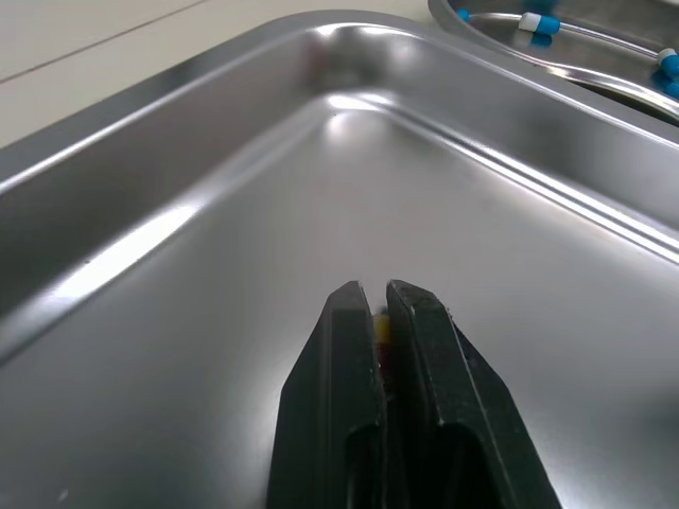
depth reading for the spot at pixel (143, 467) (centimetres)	8
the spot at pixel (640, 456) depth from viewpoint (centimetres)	9
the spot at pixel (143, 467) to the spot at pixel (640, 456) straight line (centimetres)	10
